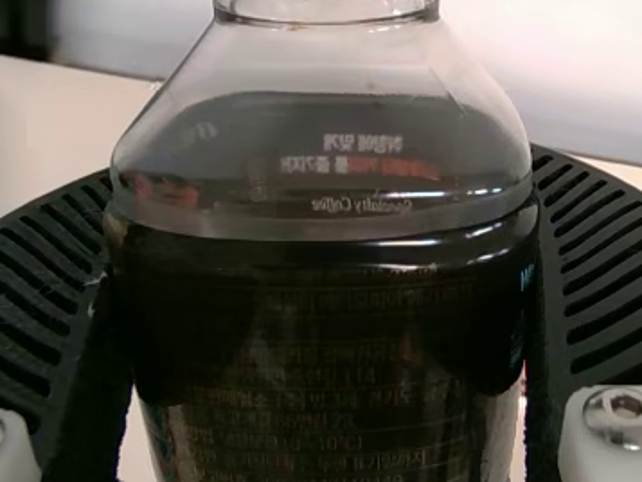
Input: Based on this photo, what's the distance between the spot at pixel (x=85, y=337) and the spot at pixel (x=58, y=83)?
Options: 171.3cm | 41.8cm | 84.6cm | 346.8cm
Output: 41.8cm
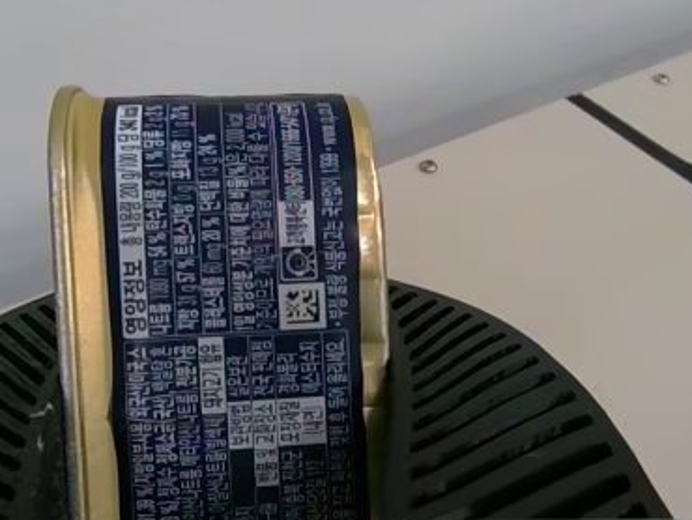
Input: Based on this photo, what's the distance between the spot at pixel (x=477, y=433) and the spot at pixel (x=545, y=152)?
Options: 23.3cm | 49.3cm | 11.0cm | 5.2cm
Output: 49.3cm
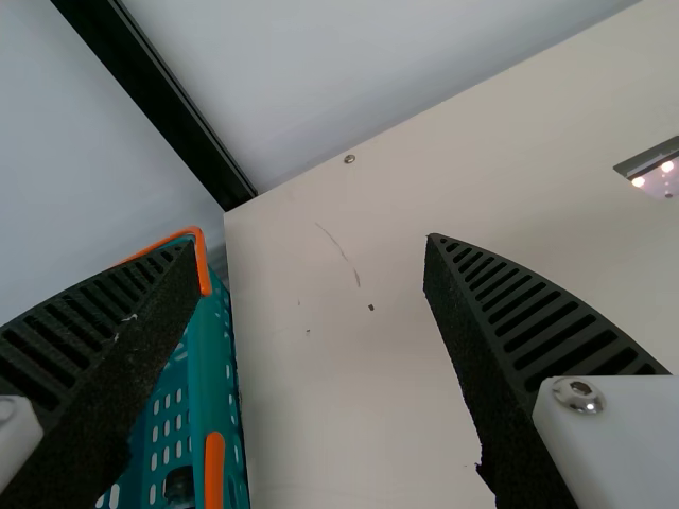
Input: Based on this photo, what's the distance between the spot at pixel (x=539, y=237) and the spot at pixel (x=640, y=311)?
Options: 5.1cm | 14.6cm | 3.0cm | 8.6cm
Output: 8.6cm
